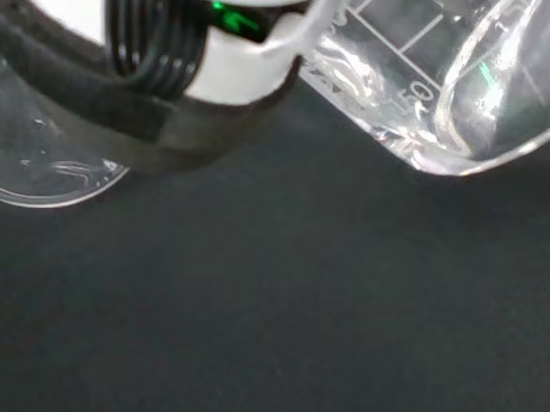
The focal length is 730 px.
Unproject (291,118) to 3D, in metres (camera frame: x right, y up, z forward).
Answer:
(0.006, 0.030, 0.253)

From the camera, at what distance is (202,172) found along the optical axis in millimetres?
240

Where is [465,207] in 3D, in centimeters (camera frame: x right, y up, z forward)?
(6.3, 0.0, 24.5)

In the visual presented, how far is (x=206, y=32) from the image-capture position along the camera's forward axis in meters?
0.097

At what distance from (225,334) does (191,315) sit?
12 mm

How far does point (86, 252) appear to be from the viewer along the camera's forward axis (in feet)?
0.735

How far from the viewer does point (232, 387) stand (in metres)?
0.211

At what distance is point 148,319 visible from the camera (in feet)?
0.712

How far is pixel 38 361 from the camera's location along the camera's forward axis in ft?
0.683

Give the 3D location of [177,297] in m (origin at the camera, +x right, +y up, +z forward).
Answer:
(-0.029, -0.028, 0.221)

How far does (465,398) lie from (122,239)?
11.3cm

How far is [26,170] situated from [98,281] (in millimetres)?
44

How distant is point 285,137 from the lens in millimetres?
250

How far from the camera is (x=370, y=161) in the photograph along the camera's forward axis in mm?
249

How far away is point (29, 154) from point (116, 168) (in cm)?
2.8

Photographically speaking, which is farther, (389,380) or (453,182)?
(453,182)

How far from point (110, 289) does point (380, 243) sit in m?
0.086

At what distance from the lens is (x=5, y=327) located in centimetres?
21.2

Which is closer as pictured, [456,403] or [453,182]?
[456,403]

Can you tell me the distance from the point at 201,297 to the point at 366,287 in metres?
0.051
